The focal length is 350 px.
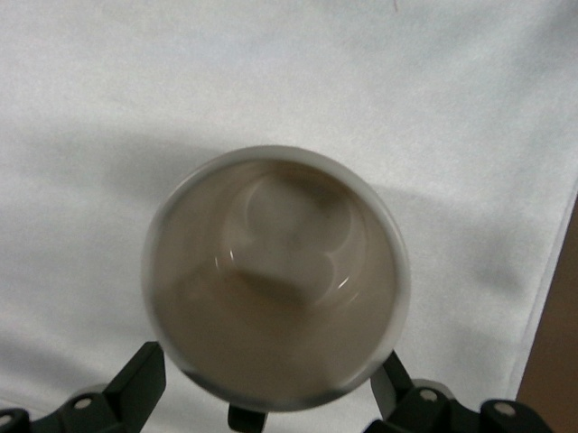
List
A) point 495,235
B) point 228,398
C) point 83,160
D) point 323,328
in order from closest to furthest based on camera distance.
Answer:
point 228,398 < point 323,328 < point 495,235 < point 83,160

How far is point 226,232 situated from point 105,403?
0.332ft

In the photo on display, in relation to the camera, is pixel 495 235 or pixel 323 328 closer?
pixel 323 328

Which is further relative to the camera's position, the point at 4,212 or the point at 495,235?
the point at 4,212

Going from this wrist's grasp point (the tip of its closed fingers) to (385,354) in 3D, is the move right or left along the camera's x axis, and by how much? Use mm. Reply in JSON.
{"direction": "right", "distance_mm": 46}

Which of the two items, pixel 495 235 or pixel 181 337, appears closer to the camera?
pixel 181 337

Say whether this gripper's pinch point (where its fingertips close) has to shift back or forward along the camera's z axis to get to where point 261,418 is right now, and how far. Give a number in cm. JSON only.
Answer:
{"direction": "forward", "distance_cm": 3.4}

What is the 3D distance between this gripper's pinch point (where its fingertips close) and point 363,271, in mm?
63

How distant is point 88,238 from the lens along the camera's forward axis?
8.46 inches

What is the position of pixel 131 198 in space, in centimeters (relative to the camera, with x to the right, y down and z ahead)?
(-9.7, -1.2, 21.1)

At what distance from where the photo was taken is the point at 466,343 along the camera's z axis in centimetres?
19.4

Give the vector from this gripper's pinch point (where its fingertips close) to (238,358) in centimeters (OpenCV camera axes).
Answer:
(-1.0, -0.3, -2.2)

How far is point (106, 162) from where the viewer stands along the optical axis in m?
0.211

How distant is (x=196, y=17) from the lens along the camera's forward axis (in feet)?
0.652

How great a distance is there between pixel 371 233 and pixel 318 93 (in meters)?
0.083

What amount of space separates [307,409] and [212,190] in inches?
3.93

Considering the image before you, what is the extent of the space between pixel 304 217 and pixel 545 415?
178 millimetres

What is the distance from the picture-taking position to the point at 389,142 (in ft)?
0.631

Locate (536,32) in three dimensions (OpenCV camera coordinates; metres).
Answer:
(0.127, -0.095, 0.178)

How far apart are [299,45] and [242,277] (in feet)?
0.435

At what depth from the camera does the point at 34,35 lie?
8.25 inches

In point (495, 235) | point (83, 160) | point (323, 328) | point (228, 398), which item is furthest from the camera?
point (83, 160)

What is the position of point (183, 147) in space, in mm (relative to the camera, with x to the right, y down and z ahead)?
(-63, -42, 205)

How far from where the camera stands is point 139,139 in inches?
8.18

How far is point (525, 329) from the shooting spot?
7.53 inches

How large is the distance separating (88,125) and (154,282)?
0.436 feet

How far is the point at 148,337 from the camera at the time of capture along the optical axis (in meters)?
0.214
